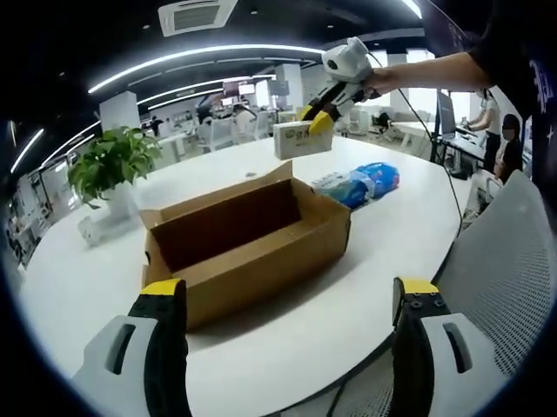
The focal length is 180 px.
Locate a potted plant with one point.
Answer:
[114,164]

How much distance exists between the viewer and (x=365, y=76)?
0.25m

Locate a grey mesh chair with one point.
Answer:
[500,261]

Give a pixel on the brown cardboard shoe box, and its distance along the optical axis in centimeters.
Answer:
(248, 248), 32.7 centimeters

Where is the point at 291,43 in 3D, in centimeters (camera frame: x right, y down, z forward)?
(16.8, -436.5, 368.7)

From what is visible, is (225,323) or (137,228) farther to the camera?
(137,228)

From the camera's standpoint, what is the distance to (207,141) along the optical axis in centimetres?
245.1

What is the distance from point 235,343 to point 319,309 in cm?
12.0

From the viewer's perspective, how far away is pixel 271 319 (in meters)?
0.21

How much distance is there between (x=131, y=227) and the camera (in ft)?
1.35

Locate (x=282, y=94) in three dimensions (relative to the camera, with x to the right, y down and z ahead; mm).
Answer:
(-77, -2388, 3592)

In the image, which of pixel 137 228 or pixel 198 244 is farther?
pixel 137 228

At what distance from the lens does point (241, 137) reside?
2.75m

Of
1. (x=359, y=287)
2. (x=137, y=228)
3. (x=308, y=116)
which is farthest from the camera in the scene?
(x=137, y=228)

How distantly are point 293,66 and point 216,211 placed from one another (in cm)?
736.8

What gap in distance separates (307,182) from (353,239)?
26.5 centimetres

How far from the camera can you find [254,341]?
6.98 inches

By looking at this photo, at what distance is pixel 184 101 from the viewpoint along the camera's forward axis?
5.11 meters

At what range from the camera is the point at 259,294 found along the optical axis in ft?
0.72

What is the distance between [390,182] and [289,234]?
1.032 ft
